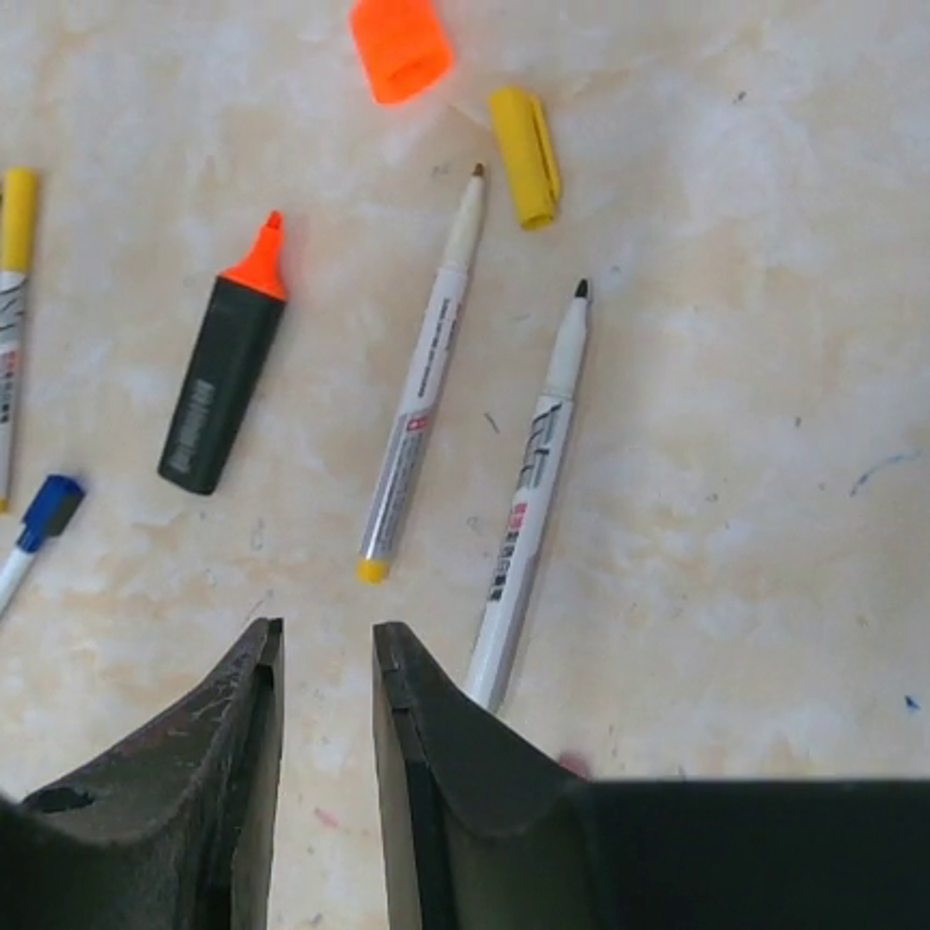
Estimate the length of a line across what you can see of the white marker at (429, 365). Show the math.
Real size ≈ 13.0 cm
Opposite edges: (368, 582), (484, 176)
Size in the image = √((484 − 368)² + (582 − 176)²) = 422 px
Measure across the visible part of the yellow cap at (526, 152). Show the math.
Real size ≈ 4.2 cm
Opposite edges: (509, 88), (546, 225)
Size in the image = √((546 − 509)² + (225 − 88)²) = 142 px
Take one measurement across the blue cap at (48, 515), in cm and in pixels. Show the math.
Real size ≈ 3.4 cm
Opposite edges: (28, 551), (69, 478)
Size in the image = √((69 − 28)² + (551 − 478)²) = 84 px
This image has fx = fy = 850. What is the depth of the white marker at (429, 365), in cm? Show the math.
Depth = focal length × real size ÷ size in the image = 850 × 13.0 ÷ 422 = 26.2 cm
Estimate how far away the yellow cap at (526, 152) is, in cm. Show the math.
Depth = focal length × real size ÷ size in the image = 850 × 4.2 ÷ 142 = 25.1 cm
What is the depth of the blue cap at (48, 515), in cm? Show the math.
Depth = focal length × real size ÷ size in the image = 850 × 3.4 ÷ 84 = 34.4 cm
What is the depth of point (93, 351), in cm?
33.1
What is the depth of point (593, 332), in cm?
24.6
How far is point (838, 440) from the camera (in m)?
0.217
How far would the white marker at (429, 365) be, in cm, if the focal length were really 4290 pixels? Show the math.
Depth = focal length × real size ÷ size in the image = 4290 × 13.0 ÷ 422 = 132.2 cm
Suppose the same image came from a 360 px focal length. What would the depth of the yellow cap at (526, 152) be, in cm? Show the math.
Depth = focal length × real size ÷ size in the image = 360 × 4.2 ÷ 142 = 10.6 cm
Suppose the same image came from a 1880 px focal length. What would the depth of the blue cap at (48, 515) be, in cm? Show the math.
Depth = focal length × real size ÷ size in the image = 1880 × 3.4 ÷ 84 = 76.1 cm
